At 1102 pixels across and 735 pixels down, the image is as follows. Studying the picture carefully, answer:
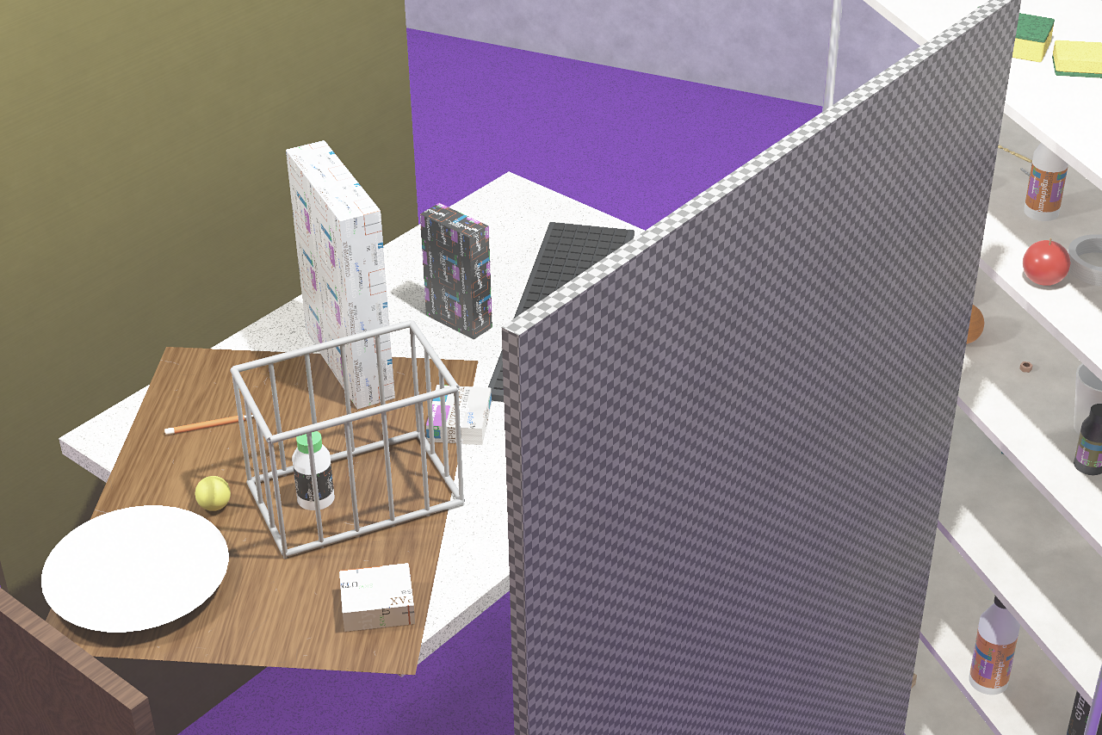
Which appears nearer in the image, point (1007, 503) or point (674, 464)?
point (674, 464)

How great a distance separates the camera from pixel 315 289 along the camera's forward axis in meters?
2.383

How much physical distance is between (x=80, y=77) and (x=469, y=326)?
2.041 feet

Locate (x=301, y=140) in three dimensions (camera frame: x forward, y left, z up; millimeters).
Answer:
(2782, 388, 353)

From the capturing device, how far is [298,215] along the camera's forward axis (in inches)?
92.83

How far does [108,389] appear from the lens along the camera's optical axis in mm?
2666

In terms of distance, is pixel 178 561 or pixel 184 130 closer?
pixel 178 561

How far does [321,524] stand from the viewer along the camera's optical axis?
6.956 feet

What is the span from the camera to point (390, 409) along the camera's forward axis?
2.064 m

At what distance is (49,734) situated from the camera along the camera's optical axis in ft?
5.990

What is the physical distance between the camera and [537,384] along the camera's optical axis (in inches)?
63.49

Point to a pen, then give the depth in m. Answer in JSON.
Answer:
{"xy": [203, 424], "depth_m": 2.323}

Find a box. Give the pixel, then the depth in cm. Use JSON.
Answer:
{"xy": [341, 268], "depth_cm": 223.5}

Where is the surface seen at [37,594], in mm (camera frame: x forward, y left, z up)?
(2719, 782, -345)

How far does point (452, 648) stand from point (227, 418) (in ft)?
3.546

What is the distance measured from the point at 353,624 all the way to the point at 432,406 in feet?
1.261

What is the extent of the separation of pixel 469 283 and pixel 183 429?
16.88 inches

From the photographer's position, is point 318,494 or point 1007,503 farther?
point 1007,503

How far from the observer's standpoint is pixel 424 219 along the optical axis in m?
2.426
